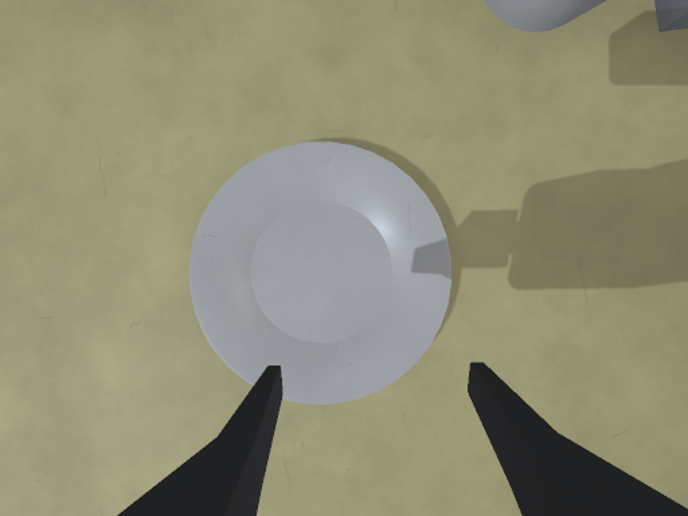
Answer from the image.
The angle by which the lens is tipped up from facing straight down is 1°.
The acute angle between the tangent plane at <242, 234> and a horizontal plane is 23°.
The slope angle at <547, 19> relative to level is 90°.
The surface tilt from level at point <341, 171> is 15°.
